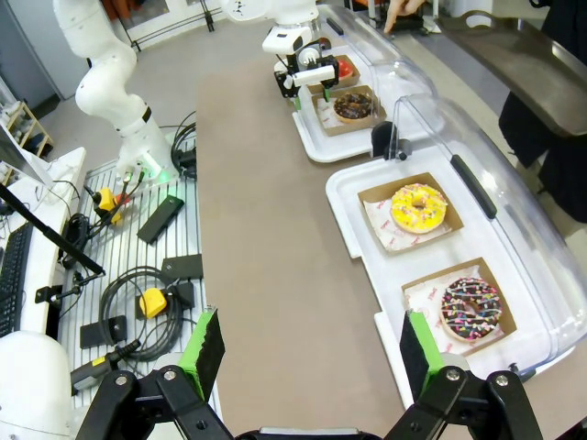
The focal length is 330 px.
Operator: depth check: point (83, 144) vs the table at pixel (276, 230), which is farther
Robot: Point (83, 144)
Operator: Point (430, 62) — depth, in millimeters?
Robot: 2326 millimeters
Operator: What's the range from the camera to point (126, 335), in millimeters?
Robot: 681 millimeters
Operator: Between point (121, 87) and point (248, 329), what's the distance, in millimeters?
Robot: 670 millimeters
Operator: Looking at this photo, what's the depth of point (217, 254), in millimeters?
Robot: 591 millimeters
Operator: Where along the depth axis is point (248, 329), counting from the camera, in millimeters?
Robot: 503 millimeters
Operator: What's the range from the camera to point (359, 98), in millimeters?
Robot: 725 millimeters
